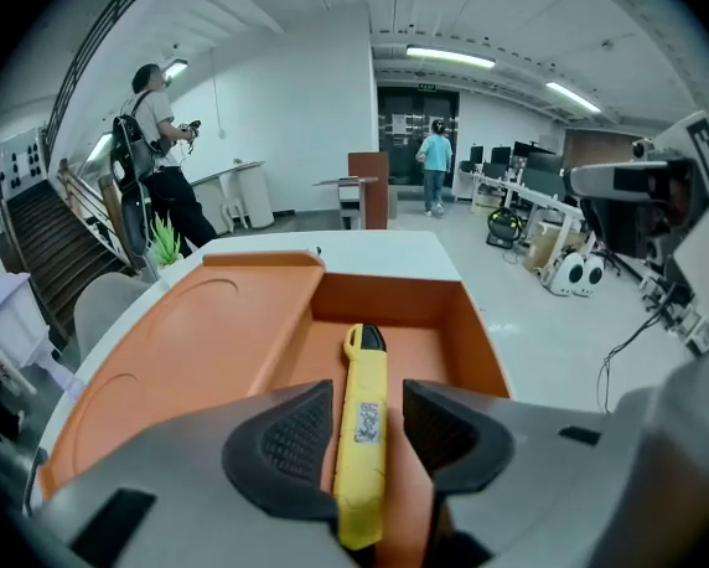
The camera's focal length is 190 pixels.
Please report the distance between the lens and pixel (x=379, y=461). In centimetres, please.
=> I'd estimate 7.8 centimetres.
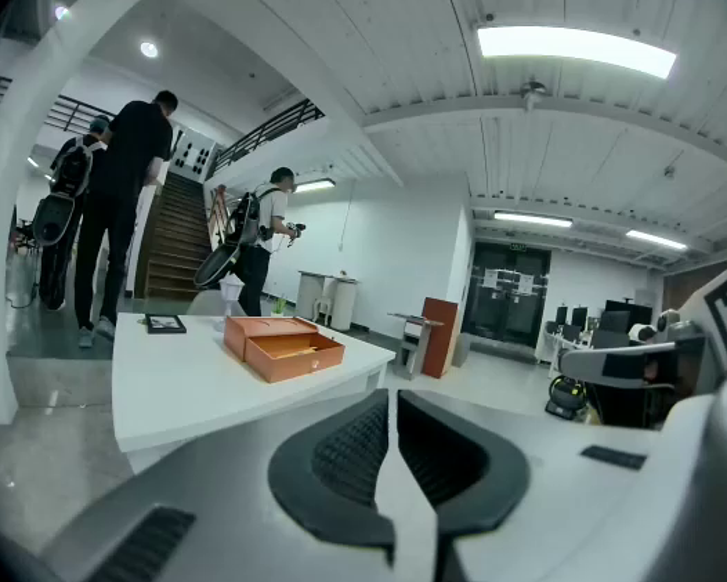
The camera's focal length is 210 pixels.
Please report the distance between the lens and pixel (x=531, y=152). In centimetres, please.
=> I'd estimate 172.0 centimetres.
